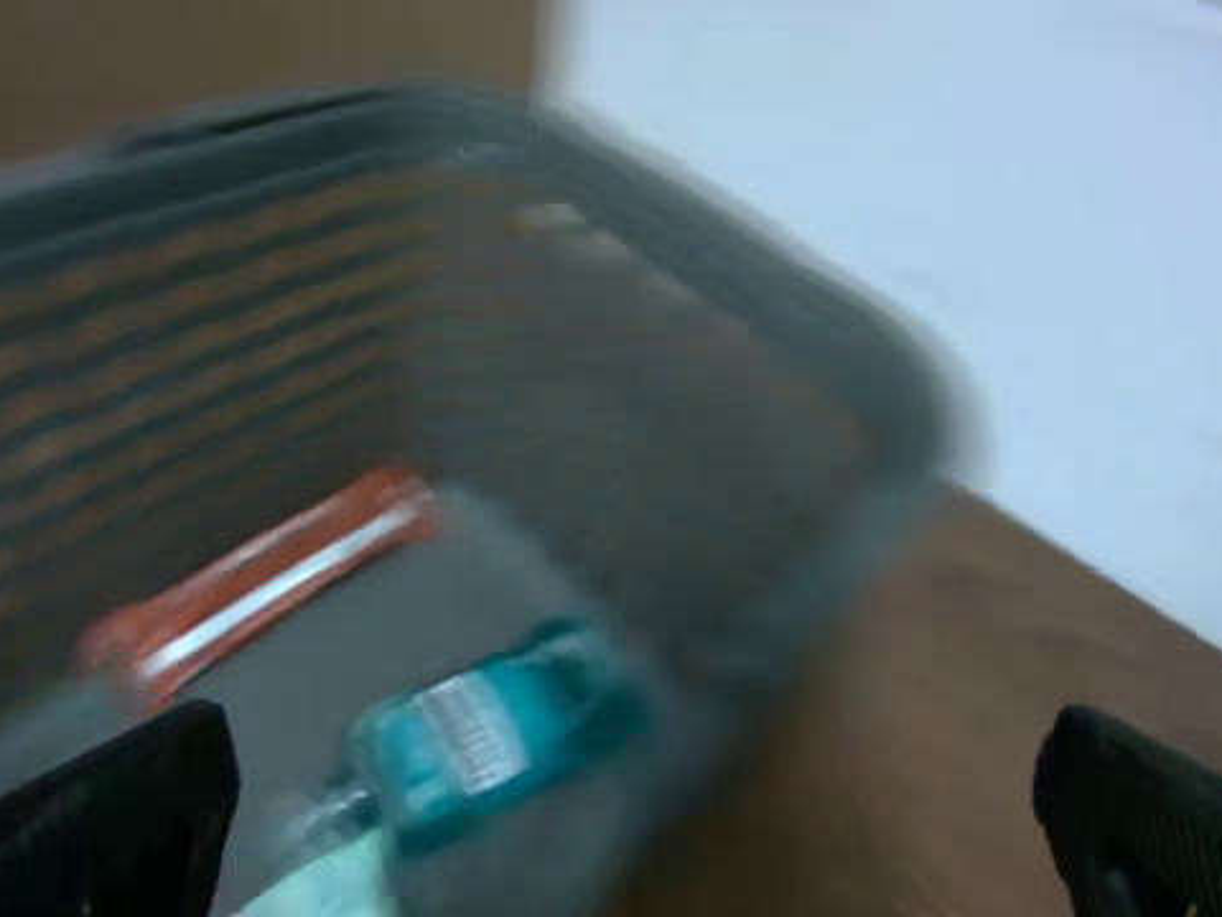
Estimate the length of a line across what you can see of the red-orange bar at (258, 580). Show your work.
Real size ≈ 18.9 cm
Opposite edges: (113, 675), (416, 478)
Size in pixels = √((416 - 113)² + (675 - 478)²) = 361 px
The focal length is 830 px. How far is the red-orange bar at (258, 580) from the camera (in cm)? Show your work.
Depth = focal length · real size / size in pixels = 830 · 18.9 / 361 = 43.5 cm
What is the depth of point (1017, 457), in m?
0.625
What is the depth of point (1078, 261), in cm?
53.1
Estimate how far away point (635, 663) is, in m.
0.475
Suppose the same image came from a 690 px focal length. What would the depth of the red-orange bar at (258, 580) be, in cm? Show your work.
Depth = focal length · real size / size in pixels = 690 · 18.9 / 361 = 36.1 cm
